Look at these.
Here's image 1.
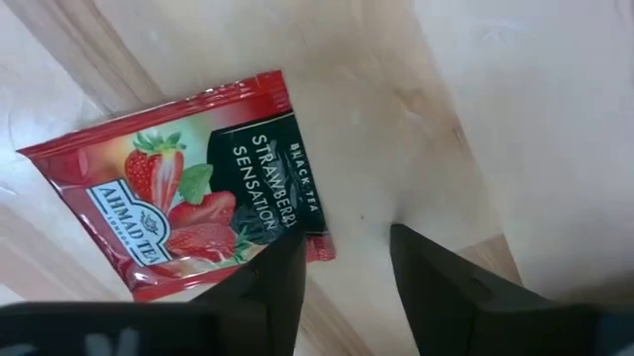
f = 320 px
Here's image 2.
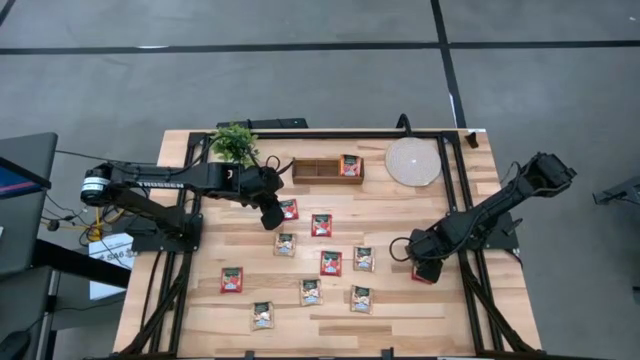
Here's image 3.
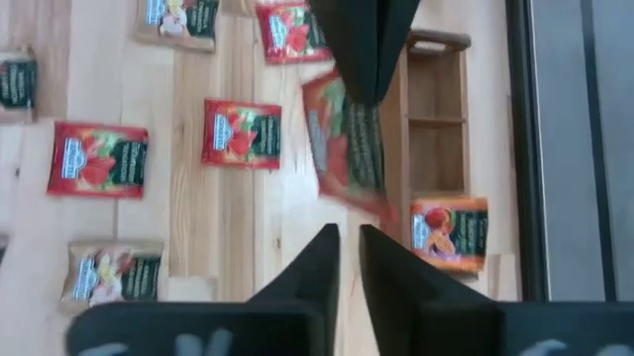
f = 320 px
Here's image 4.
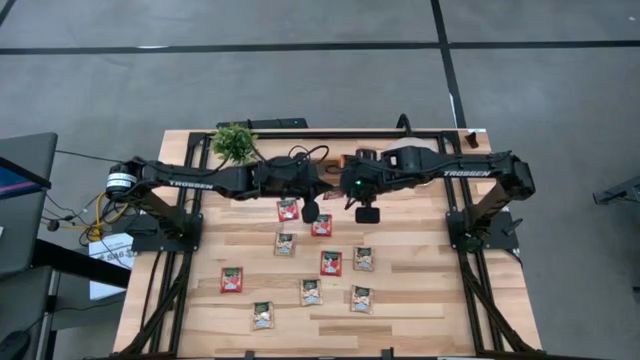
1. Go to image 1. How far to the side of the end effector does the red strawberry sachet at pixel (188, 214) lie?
5.2 cm left.
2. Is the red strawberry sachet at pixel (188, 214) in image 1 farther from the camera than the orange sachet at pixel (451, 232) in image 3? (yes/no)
No.
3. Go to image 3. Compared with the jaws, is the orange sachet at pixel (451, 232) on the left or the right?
Right.
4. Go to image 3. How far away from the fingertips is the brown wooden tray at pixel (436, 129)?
Approx. 29.3 cm.
